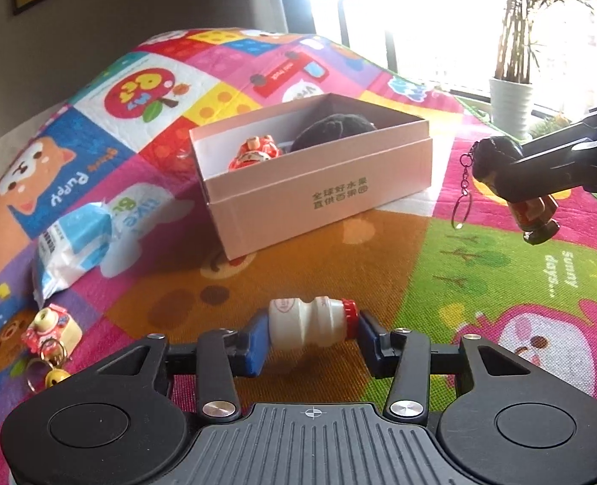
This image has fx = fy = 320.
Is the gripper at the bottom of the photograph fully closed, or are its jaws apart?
Its jaws are apart.

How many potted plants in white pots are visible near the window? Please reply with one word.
One

Could you tell me how far apart the play mat at column 503, row 282 and the blue-and-white packet at column 75, row 248 really are in cm?
35.1 cm.

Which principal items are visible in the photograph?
Bottle, box, packet, keyrings, potted plant, patterned mat

I'm checking: the small white drink bottle at column 309, row 323 further than 6 cm from the camera? Write 1 for yes and 0 for no.
1

what is distance of the blue-and-white packet at column 75, row 248 to the camera
(in cm)
24.9 cm.

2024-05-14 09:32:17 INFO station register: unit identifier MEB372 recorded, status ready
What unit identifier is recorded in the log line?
MEB372

